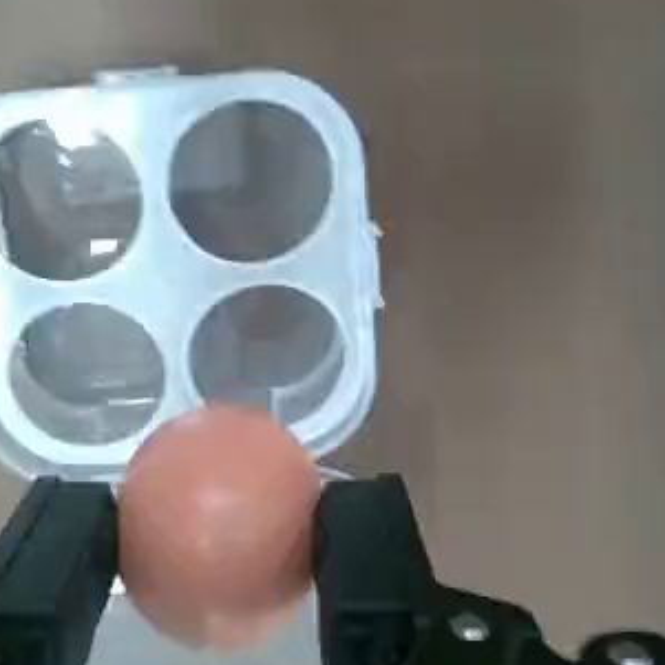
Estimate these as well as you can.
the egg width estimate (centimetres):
3
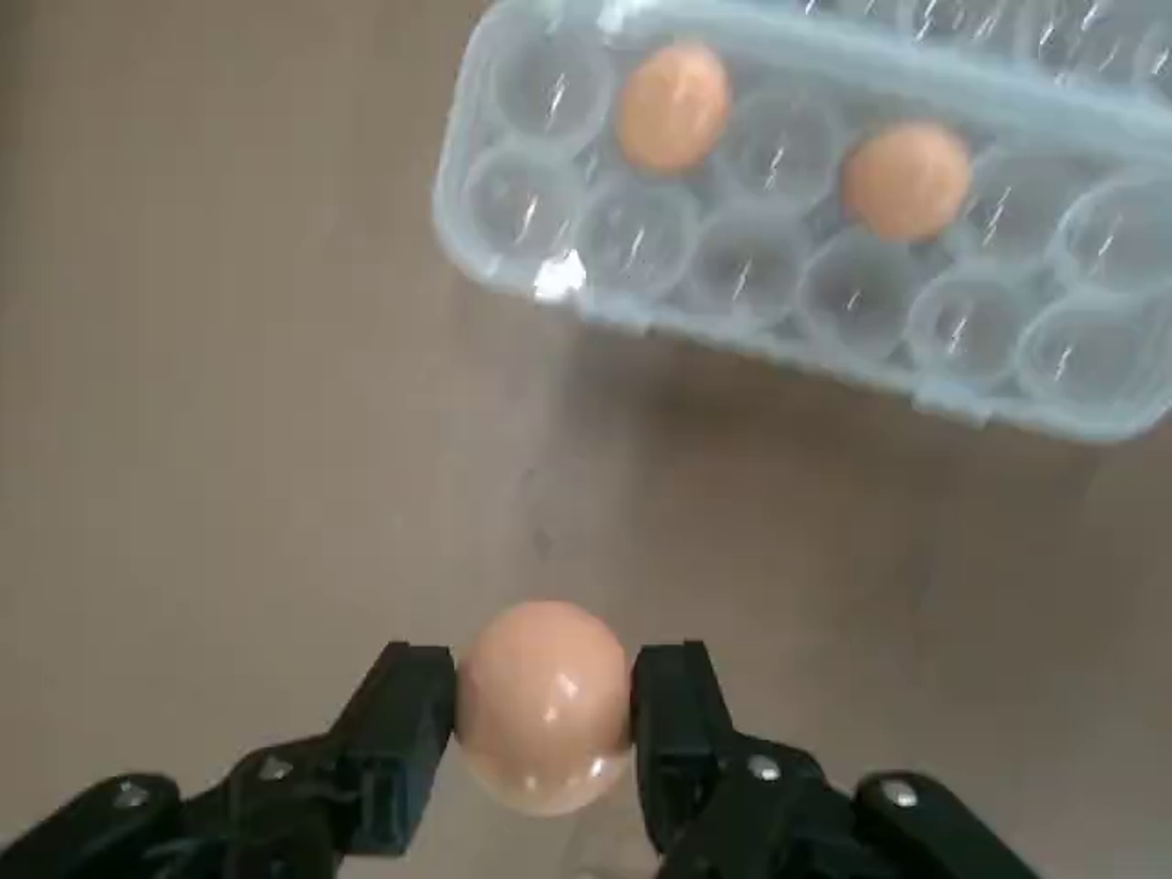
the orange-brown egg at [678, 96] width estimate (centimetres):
4
